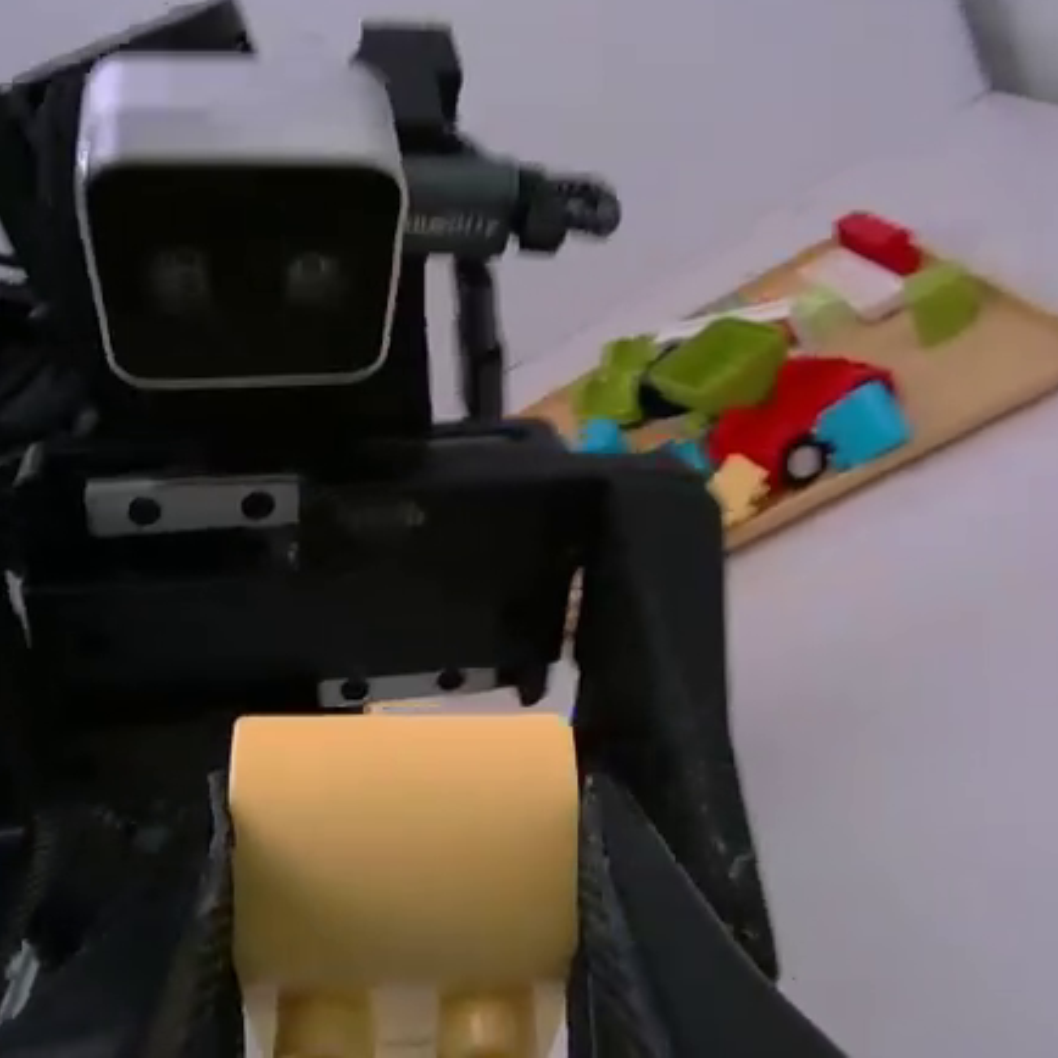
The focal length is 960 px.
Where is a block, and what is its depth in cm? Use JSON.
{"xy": [866, 425], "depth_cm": 47.7}
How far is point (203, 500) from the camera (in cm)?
16.2
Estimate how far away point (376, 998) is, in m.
0.088
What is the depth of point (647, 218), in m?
0.802
